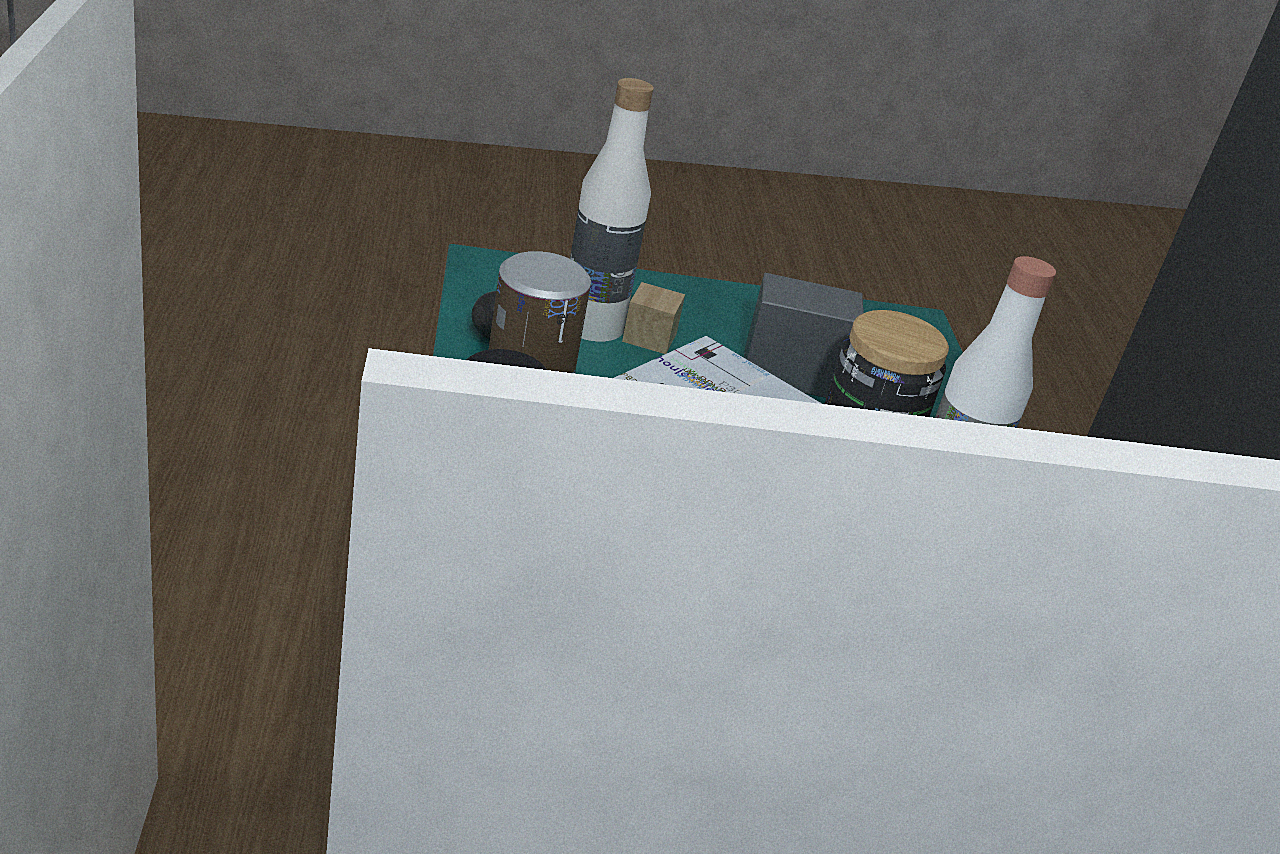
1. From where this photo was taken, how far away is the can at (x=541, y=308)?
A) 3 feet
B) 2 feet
A
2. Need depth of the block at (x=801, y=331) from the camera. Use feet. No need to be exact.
4 feet
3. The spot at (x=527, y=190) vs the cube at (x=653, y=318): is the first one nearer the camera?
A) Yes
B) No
B
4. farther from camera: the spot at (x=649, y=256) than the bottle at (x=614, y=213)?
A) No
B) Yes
B
